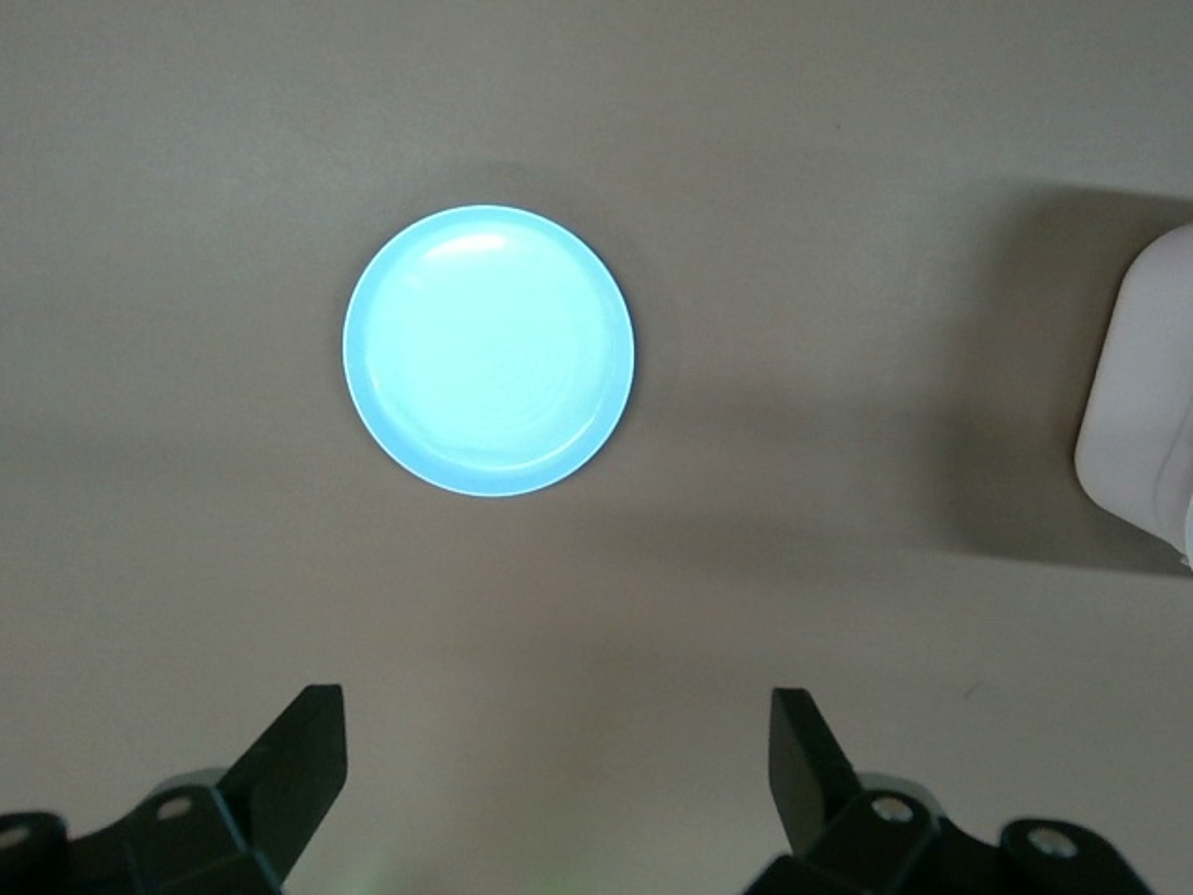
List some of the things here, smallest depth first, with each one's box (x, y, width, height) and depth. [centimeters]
white plastic container: [1076, 226, 117, 332]; 43.4 cm
light blue plate: [343, 207, 291, 289]; 47.3 cm

